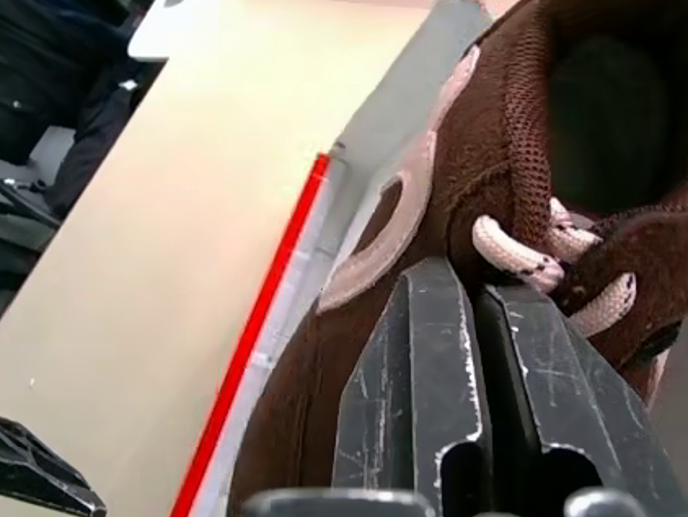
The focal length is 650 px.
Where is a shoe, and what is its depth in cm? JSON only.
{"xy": [533, 199], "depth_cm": 9.6}
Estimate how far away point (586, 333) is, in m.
0.096
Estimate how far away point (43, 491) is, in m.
0.162
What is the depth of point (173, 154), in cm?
47.3
